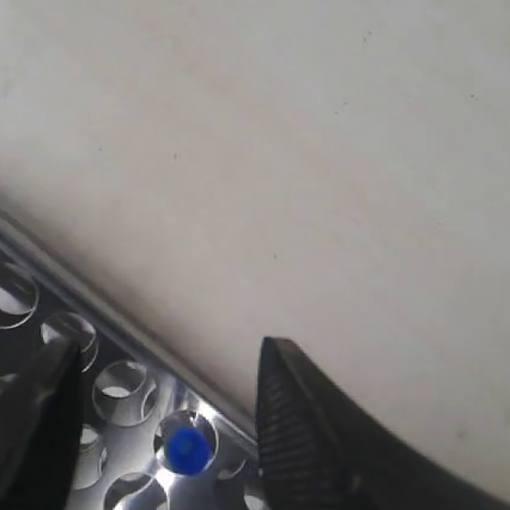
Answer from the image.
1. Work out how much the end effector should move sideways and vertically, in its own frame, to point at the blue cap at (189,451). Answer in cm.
0.5cm right and 4.5cm down.
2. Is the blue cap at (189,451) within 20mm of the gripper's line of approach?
no
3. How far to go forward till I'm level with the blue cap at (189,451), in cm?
3.0cm forward.
